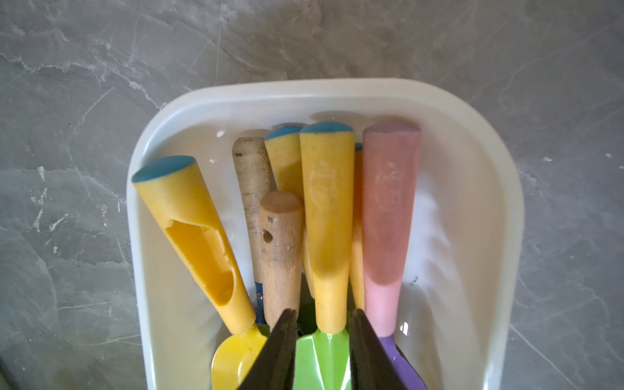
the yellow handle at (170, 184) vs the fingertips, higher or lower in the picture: higher
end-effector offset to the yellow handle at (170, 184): left 0.065 m / up 0.050 m / forward 0.023 m
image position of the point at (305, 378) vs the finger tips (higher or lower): lower
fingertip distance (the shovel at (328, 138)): 0.072 m
